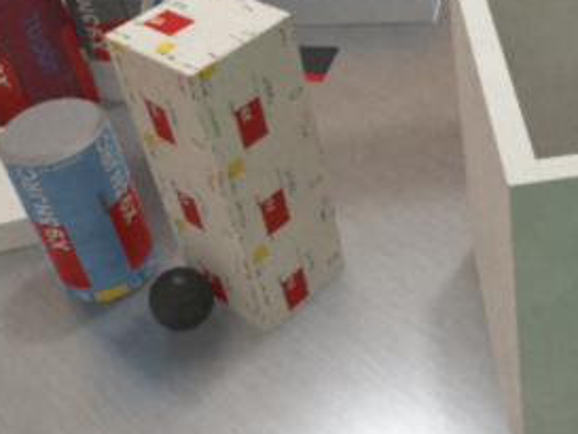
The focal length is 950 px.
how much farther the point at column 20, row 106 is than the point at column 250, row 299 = 20.7 cm
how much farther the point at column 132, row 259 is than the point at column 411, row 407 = 10.1 cm
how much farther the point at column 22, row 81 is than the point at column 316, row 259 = 16.3 cm
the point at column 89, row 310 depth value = 64.5 cm
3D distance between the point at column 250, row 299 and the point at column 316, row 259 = 4.9 cm
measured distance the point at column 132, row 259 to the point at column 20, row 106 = 22.6 cm
